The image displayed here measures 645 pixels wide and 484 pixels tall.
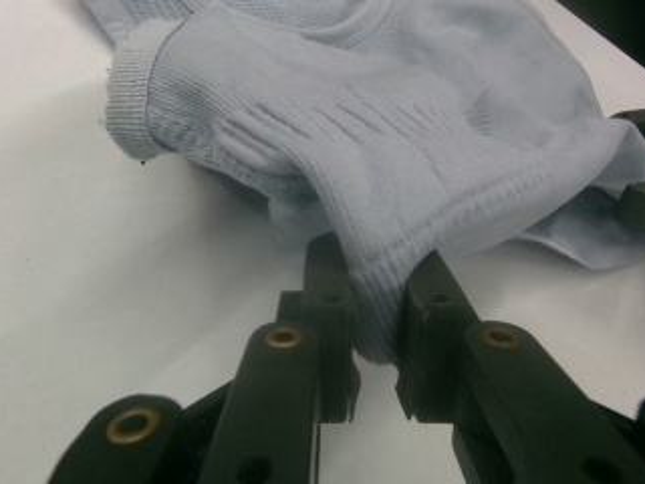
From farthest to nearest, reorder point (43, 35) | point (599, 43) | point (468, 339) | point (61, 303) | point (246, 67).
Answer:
point (599, 43) > point (43, 35) > point (61, 303) > point (246, 67) > point (468, 339)

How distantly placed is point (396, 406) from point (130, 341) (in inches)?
3.88

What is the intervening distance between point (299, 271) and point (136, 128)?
3.41 inches

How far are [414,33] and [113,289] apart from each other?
0.640 feet

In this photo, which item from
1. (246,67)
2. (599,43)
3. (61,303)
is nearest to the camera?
(246,67)

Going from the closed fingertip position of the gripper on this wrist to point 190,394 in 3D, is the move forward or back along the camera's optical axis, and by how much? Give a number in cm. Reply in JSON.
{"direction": "forward", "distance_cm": 3.2}

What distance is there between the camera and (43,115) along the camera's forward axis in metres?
0.18

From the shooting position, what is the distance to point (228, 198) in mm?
188

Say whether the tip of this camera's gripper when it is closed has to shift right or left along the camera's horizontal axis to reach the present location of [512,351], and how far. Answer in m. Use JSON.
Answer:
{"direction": "right", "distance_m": 0.020}

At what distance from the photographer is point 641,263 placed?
0.26 metres

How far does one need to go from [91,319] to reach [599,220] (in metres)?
0.25

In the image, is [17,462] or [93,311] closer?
[17,462]

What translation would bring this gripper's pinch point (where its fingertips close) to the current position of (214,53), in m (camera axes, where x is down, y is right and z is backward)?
(-0.057, -0.039, -0.002)

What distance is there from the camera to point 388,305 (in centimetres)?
8.8

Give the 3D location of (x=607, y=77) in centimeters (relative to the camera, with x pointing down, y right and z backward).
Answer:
(-14.0, 24.4, -36.9)

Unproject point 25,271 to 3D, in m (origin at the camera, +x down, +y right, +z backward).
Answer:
(0.010, -0.101, -0.148)

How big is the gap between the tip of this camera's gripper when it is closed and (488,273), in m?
0.12

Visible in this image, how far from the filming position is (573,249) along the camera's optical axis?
0.23m

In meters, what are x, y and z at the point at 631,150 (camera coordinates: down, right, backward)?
(-0.040, 0.136, -0.190)

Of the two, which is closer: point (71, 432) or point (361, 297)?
point (361, 297)

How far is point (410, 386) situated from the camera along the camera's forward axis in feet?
0.27

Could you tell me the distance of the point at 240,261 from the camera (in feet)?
0.57

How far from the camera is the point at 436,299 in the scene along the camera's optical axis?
8.0 centimetres

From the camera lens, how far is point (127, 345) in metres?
0.15

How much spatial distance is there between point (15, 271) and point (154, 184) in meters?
0.06

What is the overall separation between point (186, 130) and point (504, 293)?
16.6cm

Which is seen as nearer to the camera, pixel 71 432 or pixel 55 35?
pixel 71 432
